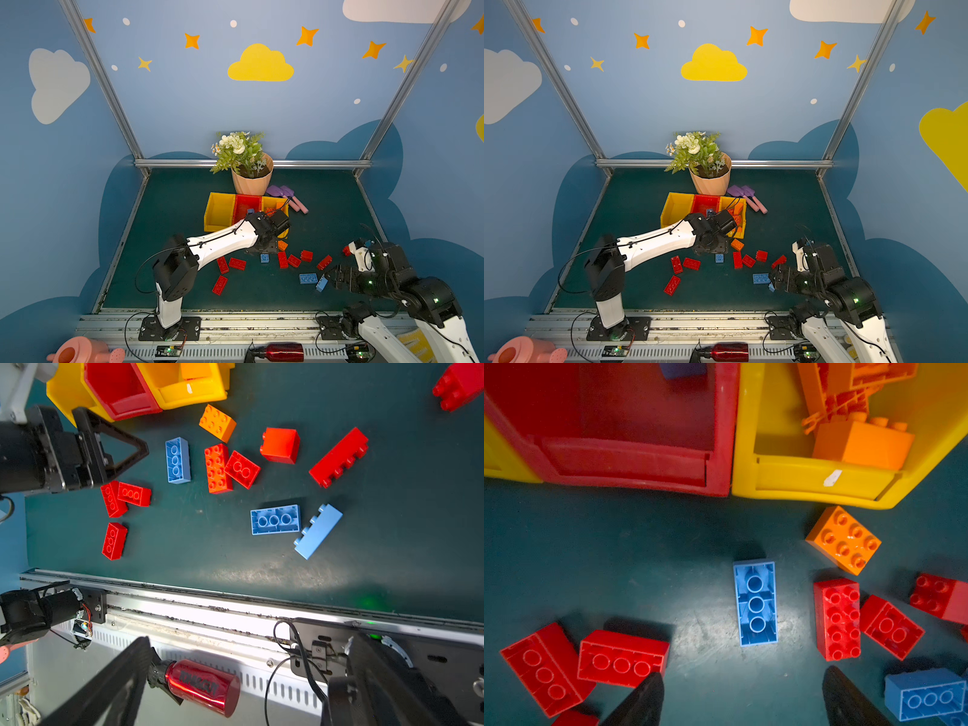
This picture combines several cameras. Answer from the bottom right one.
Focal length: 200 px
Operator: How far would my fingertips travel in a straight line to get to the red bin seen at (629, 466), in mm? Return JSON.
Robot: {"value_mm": 128}
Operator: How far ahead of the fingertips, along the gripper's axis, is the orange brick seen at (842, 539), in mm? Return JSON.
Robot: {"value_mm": 93}
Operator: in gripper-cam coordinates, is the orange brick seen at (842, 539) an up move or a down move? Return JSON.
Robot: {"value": "up"}
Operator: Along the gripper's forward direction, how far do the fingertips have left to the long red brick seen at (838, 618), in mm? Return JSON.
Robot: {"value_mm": 72}
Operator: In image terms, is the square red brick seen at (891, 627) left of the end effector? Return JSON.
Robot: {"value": false}
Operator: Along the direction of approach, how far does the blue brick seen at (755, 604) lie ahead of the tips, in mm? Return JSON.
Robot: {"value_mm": 76}
